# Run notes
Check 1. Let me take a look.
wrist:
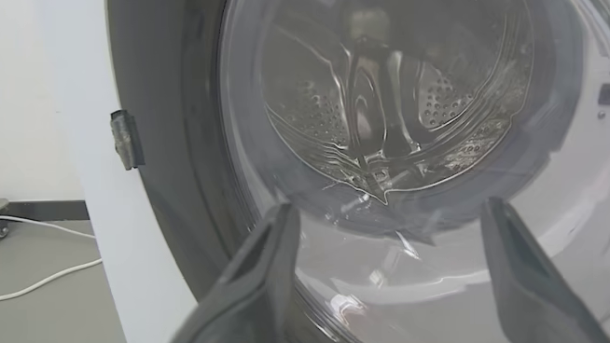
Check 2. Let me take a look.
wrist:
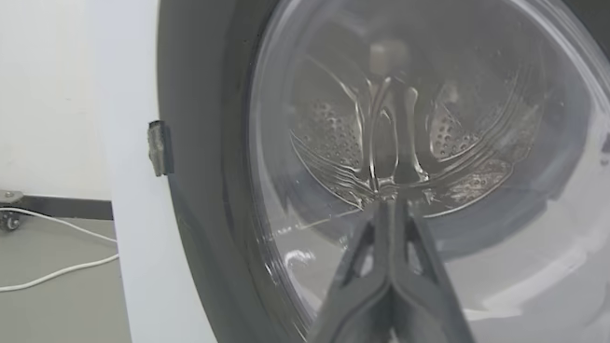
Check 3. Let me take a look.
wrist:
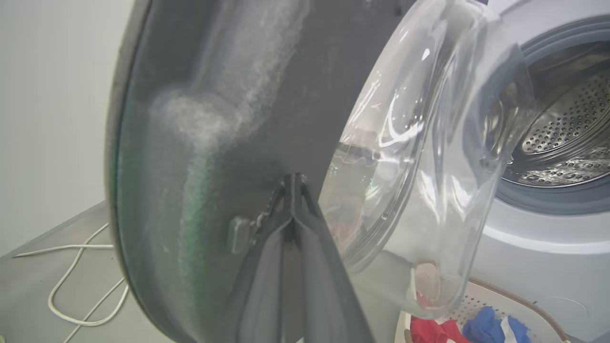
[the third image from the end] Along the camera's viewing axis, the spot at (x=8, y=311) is 36.0 in out.
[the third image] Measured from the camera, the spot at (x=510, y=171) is 17.5 in away.
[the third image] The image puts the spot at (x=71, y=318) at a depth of 20.4 in.
